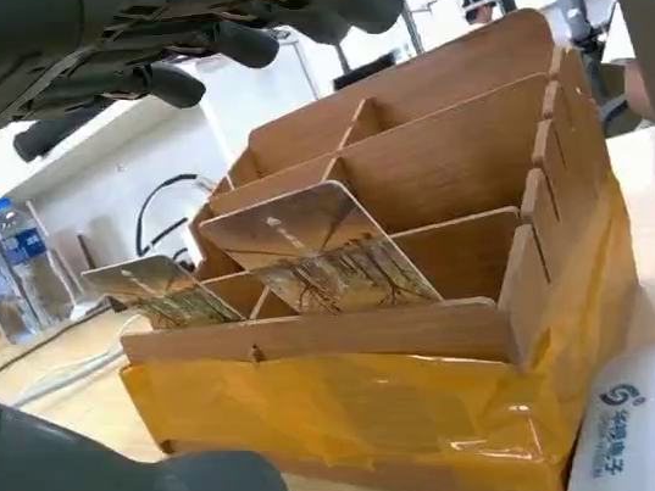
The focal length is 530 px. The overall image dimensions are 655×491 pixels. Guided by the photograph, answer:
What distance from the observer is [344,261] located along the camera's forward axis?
159 mm

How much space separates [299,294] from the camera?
0.180m

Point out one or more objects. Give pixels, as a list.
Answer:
- box [436, 311]

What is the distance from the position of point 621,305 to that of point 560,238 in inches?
2.50

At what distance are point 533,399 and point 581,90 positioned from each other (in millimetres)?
129

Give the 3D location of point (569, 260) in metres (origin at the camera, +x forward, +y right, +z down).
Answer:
(0.180, 0.079, 0.005)

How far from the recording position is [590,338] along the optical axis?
178mm

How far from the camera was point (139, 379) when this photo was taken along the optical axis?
0.253m

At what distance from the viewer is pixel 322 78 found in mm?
679

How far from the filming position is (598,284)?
19.2cm

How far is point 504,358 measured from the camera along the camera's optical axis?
0.150 meters

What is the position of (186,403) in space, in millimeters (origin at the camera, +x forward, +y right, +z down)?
(240, -66, 74)

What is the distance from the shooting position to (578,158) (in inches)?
7.94

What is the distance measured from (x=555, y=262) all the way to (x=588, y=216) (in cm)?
4.3
